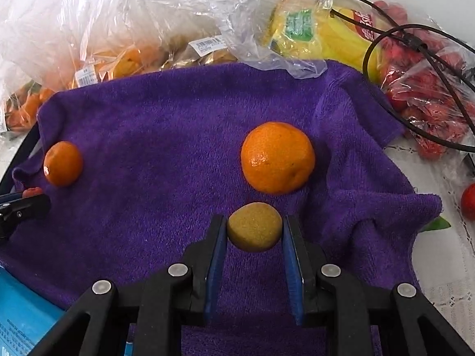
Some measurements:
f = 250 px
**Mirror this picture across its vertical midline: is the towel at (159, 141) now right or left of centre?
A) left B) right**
B

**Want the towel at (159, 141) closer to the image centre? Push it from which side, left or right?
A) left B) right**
A

